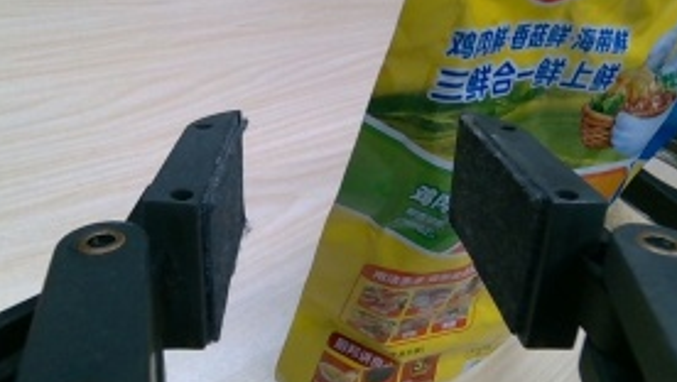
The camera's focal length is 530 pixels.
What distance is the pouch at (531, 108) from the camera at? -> The camera is 137 mm from the pouch at (531, 108).
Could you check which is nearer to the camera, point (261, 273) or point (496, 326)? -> Pretty sure it's point (496, 326).
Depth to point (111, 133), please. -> 306 mm, roughly.
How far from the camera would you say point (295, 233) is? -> 286 mm or so.
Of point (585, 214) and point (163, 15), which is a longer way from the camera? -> Point (163, 15) lies farther out.
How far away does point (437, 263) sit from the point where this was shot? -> About 156 mm.
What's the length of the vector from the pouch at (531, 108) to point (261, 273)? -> That's roughly 163 mm.
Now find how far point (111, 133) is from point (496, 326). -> I'd say 233 mm.
